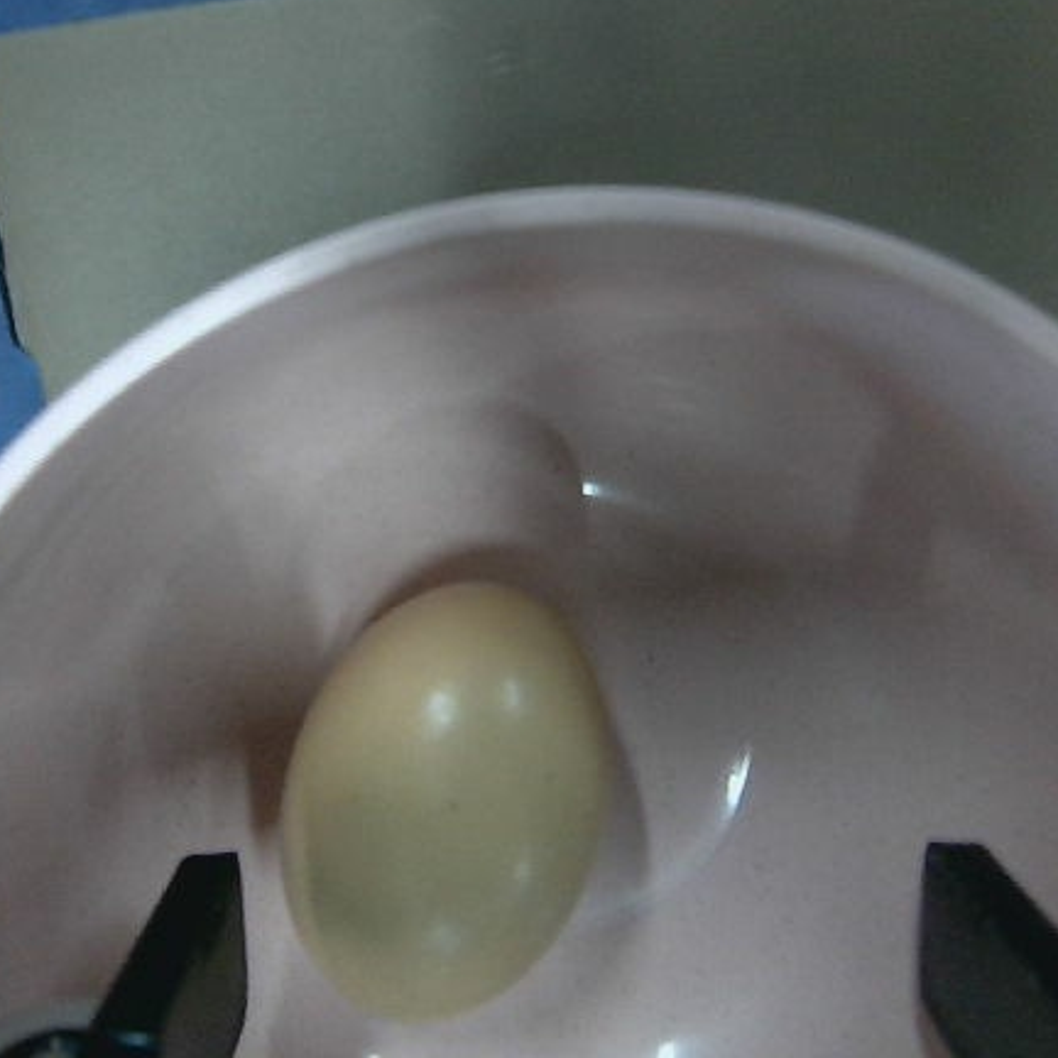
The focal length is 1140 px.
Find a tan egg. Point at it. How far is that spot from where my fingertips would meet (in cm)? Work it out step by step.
Where the fingertips would meet: pixel (574, 881), depth ≈ 16.0 cm
Tan egg: pixel (444, 789), depth ≈ 14.6 cm
Forward = object depth − fingertip depth = 14.6 − 16.0 = -1.4 cm
Right of the fingertips ≈ -1.8 cm
Down from the fingertips ≈ -1.7 cm
Total distance = √(forward² + right² + down²) = √((-1.4)² + (-1.8)² + (-1.7)²) = 2.8 cm
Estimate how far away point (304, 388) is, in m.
0.124
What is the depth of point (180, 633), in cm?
14.3
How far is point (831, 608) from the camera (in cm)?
16.1
